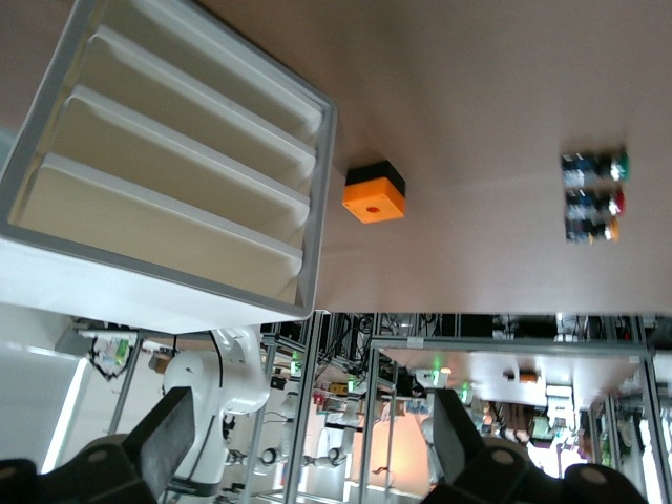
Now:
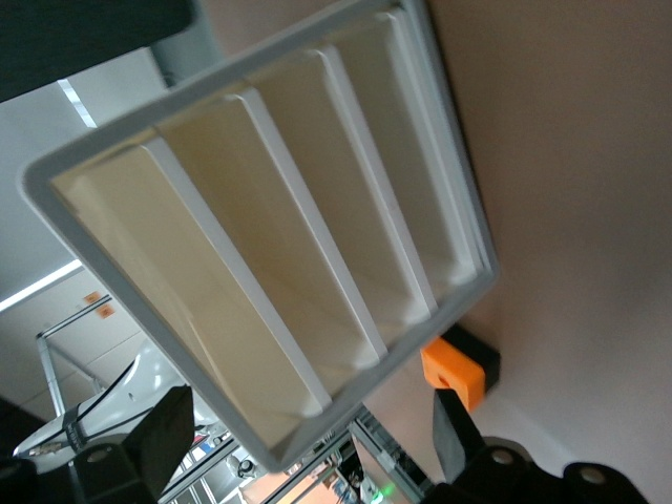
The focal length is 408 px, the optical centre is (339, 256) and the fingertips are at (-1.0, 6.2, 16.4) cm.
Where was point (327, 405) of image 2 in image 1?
[302, 256]
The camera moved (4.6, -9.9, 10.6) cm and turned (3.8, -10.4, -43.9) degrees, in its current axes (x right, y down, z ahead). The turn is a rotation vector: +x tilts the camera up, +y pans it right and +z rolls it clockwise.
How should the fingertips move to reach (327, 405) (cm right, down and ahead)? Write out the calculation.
Match in image 1: (302, 256)
Lens distortion: small
Corrected for the turn = (302, 256) rotated by (-3.8, 10.4, 43.9) degrees = (370, 282)
Shift in y = 282 - 405 = -123 px
Pixels from centre = 282 - 256 = 26 px
Depth = (focal length * move down - pixels from centre * move ahead) / shift = (408 * (-9.9) - 26 * 10.6) / (-123) = (-4039.2 - 275.6) / (-123) = -4314.8 / (-123) = 35.1 cm
Right of the camera = (x - centre x) * depth / focal length = (327 - 339) * 35.1 / 408 = -1.0 cm
Down from the camera = (y - centre y) * depth / focal length = (405 - 256) * 35.1 / 408 = 12.8 cm
From the fingertips = (right, down, depth) - fingertips = (-1.0, 12.8, 35.1) - (-1.0, 6.2, 16.4) = (0.0, 6.6, 18.7) cm
Would closing now pinch that exact spot? no
